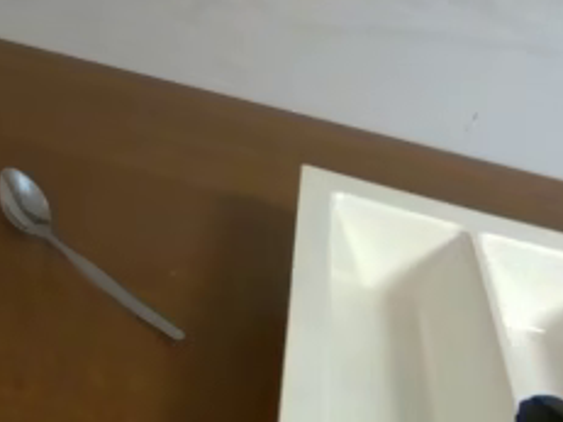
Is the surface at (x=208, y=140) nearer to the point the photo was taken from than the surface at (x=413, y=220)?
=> Nope.
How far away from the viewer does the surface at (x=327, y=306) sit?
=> The surface at (x=327, y=306) sits about 34.1 cm away.
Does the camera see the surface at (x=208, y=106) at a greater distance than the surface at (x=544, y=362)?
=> Yep.
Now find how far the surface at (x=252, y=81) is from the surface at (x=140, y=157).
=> Close to 14.1 cm.
